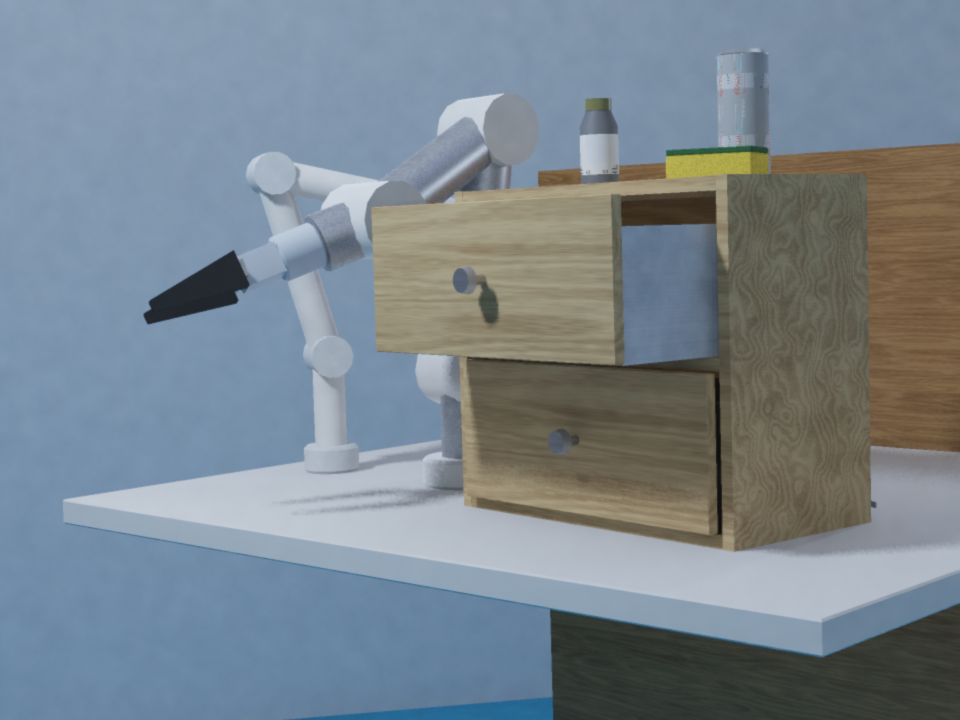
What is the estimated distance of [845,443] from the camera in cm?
162.2

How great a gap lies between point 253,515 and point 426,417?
8.077 feet

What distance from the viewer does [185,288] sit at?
5.585ft

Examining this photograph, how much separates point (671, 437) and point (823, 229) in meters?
0.254

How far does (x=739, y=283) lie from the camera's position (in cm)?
151.3

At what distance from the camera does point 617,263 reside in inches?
56.68

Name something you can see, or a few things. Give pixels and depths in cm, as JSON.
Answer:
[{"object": "can", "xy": [743, 98], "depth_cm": 166.8}, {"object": "bottle", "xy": [599, 143], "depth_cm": 179.6}]

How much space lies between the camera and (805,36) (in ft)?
14.418

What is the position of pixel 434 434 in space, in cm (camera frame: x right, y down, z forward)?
(-12.0, 19.6, 427.6)

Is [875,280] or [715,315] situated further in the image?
[875,280]

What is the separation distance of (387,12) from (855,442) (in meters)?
2.795

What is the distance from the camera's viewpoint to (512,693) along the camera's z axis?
171.83 inches

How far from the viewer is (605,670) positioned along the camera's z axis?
2582 mm

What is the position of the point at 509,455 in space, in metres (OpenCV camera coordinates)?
(0.032, 0.102, 1.746)

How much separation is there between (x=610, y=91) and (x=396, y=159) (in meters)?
0.600

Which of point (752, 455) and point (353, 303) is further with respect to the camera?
point (353, 303)

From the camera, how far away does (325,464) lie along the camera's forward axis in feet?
6.922

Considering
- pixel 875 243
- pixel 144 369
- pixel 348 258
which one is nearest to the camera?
pixel 348 258
